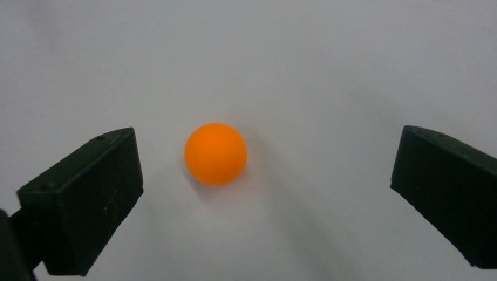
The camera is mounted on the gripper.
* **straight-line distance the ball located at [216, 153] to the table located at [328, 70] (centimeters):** 12.4
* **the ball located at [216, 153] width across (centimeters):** 3.8
